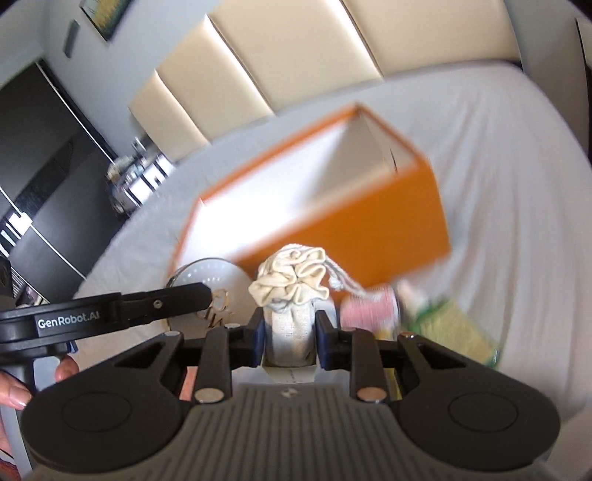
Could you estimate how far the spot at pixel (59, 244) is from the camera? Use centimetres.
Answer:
approx. 168.6 cm
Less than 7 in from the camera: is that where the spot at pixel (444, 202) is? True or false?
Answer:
false
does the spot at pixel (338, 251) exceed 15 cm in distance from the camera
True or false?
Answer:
true
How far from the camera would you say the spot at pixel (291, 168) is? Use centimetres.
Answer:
approx. 43.2 cm
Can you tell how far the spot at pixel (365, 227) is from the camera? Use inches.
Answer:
approx. 9.9 in
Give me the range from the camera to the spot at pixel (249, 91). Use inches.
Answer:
approx. 39.0 in
